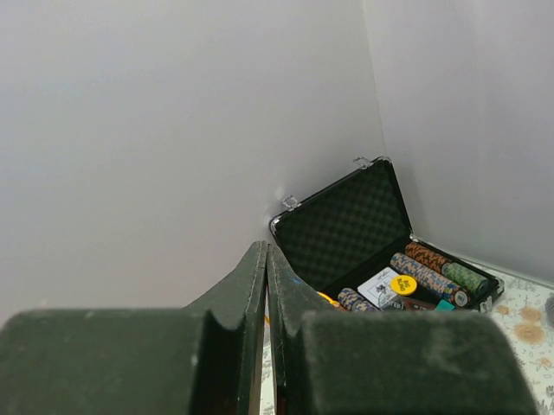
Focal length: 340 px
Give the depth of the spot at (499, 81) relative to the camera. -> Approximately 54.3 centimeters.
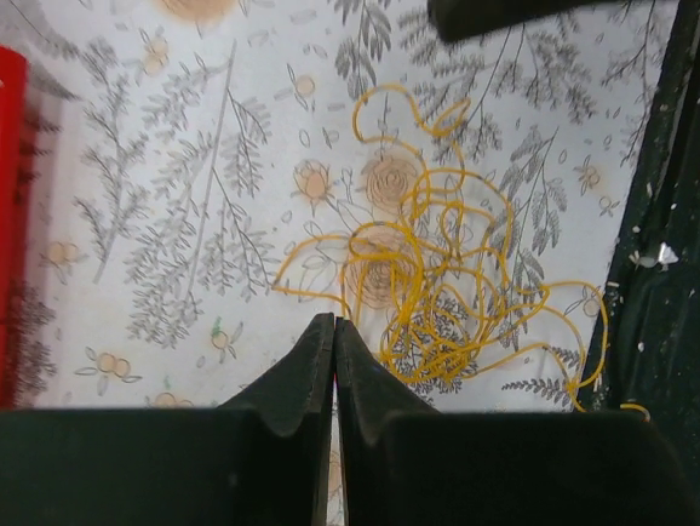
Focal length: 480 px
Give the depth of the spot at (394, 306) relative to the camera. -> Approximately 23.4 centimeters.
